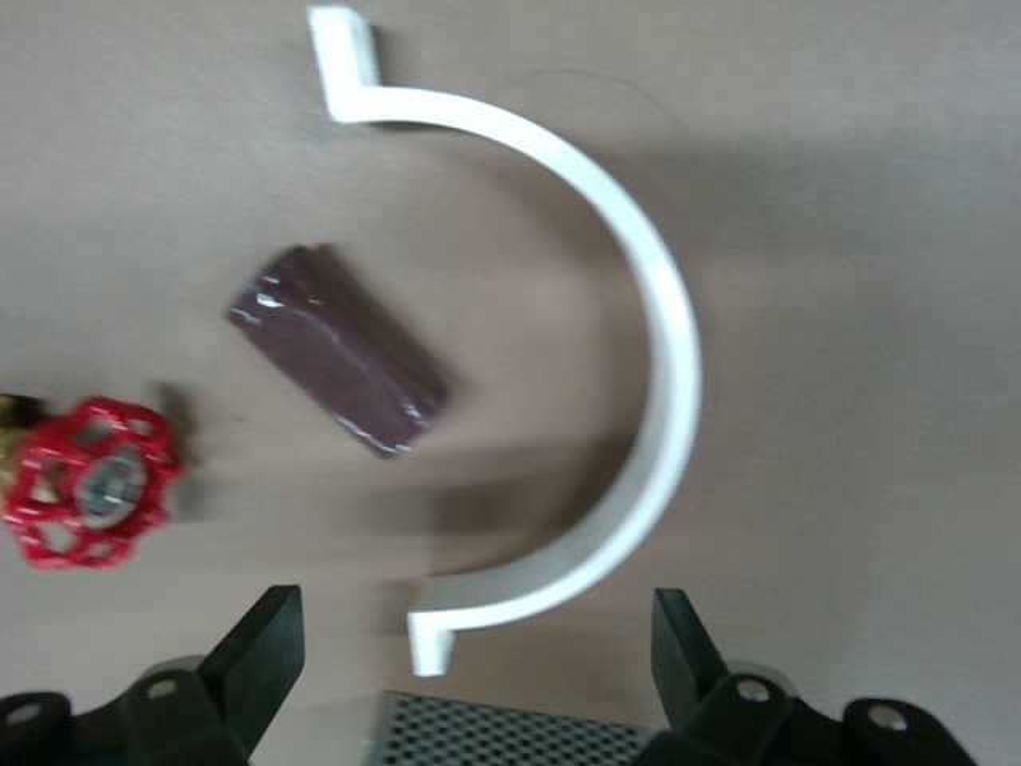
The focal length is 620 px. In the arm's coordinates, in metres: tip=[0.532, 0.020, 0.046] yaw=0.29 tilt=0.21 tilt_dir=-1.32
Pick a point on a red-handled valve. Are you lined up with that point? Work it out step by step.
Red-handled valve: pixel (93, 469)
Spot straight below the gripper: (487, 523)
Error right in the image ≈ -0.108 m
Error up in the image ≈ 0.037 m
Image right, in the arm's axes = (cos(yaw), sin(yaw)) = (cos(0.29), sin(0.29)) = (0.958, 0.286)
Image up, in the arm's axes = (-sin(yaw), cos(yaw)) = (-0.286, 0.958)
Move = error right × image right + error up × image up = -0.108 × (0.958, 0.286) + 0.037 × (-0.286, 0.958) = (-0.114, 0.005) m
Goal = tip + move = (0.532, 0.020) + (-0.114, 0.005) = (0.418, 0.025) m
Distance to move = √((-0.114)² + 0.005²) = 0.114 m
Lined up (within 0.02 m)? 0.114 ≥ 0.02, so no
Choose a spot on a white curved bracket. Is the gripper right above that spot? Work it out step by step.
White curved bracket: pixel (512, 591)
Spot straight below the gripper: (487, 523)
Error right in the image ≈ 0.009 m
Error up in the image ≈ -0.015 m
Image right, in the arm's axes = (cos(yaw), sin(yaw)) = (cos(0.29), sin(0.29)) = (0.958, 0.286)
Image up, in the arm's axes = (-sin(yaw), cos(yaw)) = (-0.286, 0.958)
Move = error right × image right + error up × image up = 0.009 × (0.958, 0.286) + (-0.015) × (-0.286, 0.958) = (0.013, -0.012) m
Goal = tip + move = (0.532, 0.020) + (0.013, -0.012) = (0.545, 0.008) m
Distance to move = √(0.013² + (-0.012)²) = 0.018 m
Lined up (within 0.02 m)? 0.018 < 0.02, so yes
